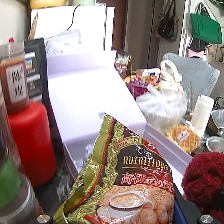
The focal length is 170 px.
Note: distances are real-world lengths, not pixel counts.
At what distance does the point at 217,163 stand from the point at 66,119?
1.087ft

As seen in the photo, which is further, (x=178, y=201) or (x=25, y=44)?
(x=25, y=44)

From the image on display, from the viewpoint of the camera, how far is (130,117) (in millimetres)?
443

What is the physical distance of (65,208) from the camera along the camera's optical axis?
0.253ft

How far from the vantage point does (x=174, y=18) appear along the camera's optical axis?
6.543 feet

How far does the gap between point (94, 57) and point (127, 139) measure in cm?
43.7

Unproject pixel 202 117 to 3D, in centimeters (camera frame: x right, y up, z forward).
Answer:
(27.3, -0.8, 47.8)

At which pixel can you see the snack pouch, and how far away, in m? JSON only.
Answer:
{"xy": [124, 192], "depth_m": 0.085}

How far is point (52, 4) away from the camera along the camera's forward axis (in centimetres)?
84.4

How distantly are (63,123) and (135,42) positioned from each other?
346.6cm

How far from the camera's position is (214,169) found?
0.119 meters

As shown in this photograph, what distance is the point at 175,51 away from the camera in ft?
6.644

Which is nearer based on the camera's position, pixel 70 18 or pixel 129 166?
pixel 129 166

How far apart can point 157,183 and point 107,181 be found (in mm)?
29

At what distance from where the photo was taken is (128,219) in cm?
6.9

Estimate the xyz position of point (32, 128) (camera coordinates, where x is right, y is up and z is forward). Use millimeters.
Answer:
(-133, -24, 267)

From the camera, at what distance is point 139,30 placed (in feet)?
10.503

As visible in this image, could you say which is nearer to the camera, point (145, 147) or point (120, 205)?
point (120, 205)
